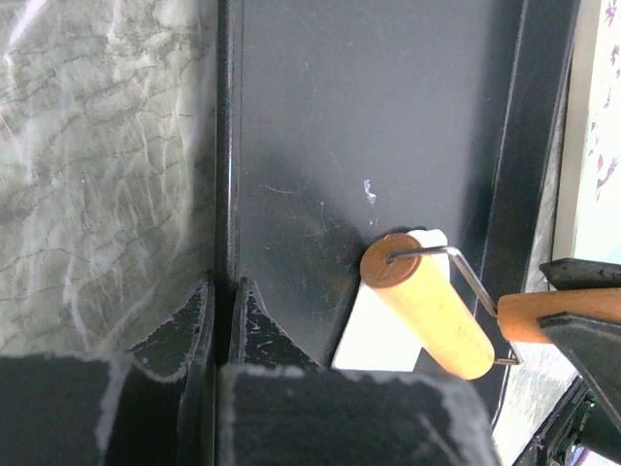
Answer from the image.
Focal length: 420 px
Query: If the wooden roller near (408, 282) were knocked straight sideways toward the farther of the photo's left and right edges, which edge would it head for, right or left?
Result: Left.
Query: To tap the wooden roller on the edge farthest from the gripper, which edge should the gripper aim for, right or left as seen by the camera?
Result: Right.
